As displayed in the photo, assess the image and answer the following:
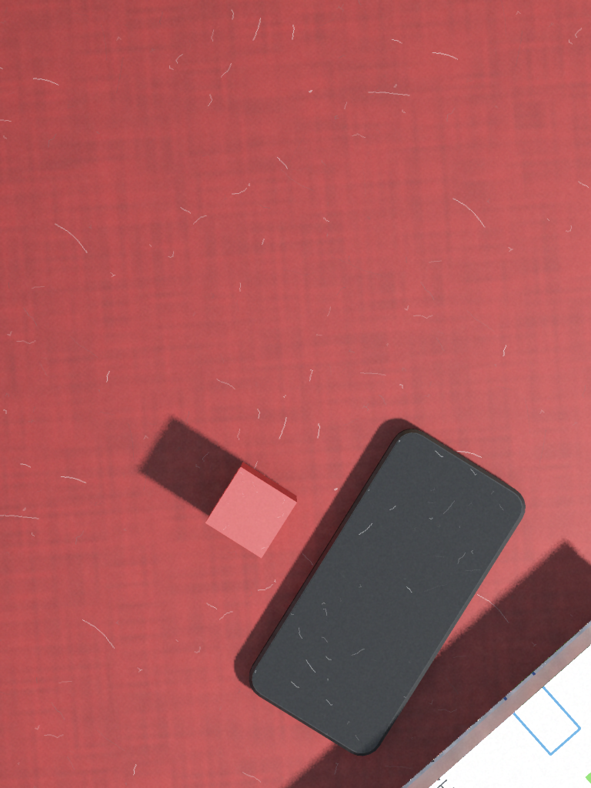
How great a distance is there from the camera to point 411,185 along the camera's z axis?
734mm

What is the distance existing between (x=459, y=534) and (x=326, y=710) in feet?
0.33

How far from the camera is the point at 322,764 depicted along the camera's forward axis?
743 millimetres

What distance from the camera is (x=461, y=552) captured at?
2.400 ft

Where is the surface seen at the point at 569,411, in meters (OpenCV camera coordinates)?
(0.126, 0.008, 0.738)

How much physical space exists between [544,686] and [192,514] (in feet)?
0.58

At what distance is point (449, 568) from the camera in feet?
2.40

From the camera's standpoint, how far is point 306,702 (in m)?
0.73

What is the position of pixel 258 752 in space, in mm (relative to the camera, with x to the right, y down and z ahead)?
(-17, 166, 743)

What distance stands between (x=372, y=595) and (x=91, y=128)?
0.25m

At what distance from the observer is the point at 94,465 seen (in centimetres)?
73.8

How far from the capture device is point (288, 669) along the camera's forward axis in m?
0.73

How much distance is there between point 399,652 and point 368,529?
0.06 m

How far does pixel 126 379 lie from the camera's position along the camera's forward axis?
73.7cm

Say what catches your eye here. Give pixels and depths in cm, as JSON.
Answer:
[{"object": "cube", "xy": [252, 509], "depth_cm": 71.0}]
